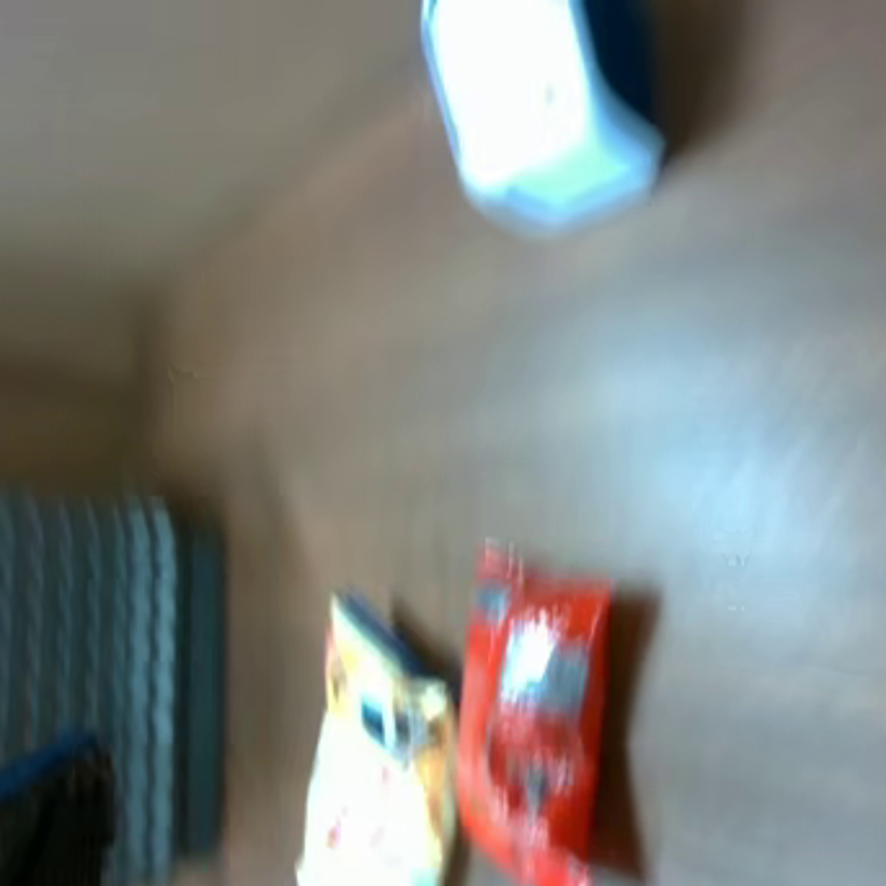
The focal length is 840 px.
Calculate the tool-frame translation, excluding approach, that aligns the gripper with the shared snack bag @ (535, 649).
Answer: right: 0.6 cm / down: 17.1 cm
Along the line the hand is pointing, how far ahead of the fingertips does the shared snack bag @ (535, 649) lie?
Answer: 24.9 cm
